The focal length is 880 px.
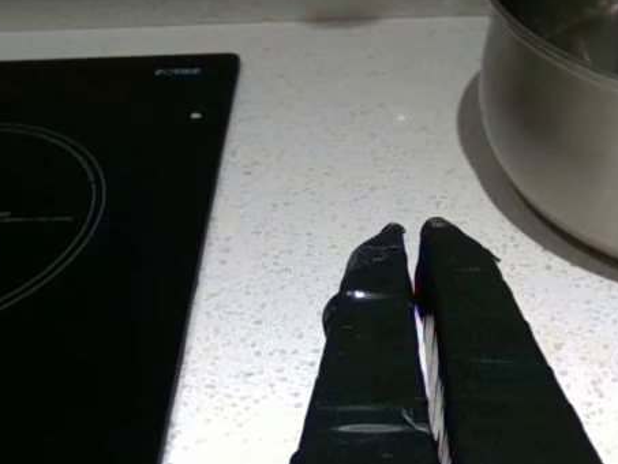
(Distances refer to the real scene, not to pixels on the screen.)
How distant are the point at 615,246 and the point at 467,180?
90 mm

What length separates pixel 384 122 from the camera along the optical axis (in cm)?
47.2

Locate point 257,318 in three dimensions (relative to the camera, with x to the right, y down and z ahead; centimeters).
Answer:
(-2.2, 3.8, 38.1)

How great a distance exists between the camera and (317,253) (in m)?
0.408

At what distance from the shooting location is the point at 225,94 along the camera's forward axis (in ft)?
1.645

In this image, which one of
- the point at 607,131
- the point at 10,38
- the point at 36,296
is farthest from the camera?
the point at 10,38

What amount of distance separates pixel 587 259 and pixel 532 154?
5.7cm

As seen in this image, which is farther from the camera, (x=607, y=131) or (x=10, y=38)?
(x=10, y=38)

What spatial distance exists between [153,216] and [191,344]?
0.085 meters

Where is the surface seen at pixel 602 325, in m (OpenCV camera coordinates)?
(0.122, 0.039, 0.359)

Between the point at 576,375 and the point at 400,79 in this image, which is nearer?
the point at 576,375

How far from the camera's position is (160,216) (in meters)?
0.433

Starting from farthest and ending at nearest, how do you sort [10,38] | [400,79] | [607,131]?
[10,38] > [400,79] > [607,131]

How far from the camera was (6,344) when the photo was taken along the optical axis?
0.381 m

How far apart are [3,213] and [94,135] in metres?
0.069

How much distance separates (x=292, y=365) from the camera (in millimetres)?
360

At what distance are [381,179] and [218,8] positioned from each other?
201 mm

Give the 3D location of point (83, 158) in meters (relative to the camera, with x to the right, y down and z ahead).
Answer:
(-0.117, -0.037, 0.469)

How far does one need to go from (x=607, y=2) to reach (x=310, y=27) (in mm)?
176

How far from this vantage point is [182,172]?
17.96 inches

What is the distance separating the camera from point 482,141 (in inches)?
17.87

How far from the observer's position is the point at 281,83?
50.4 centimetres
